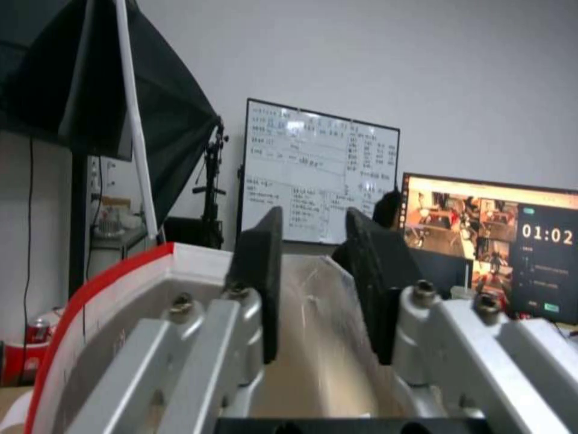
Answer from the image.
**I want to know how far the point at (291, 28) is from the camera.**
About 253.1 cm

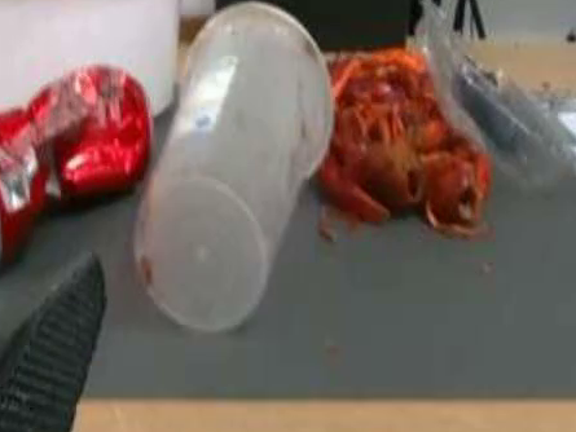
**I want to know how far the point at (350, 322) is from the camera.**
About 28.5 cm

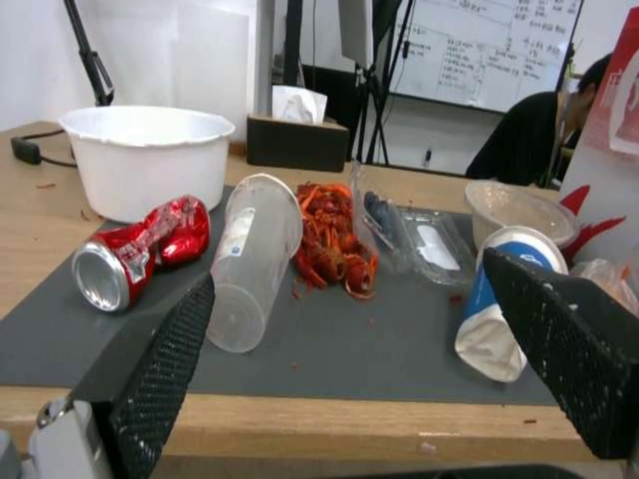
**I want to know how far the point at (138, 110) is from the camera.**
About 55.6 cm

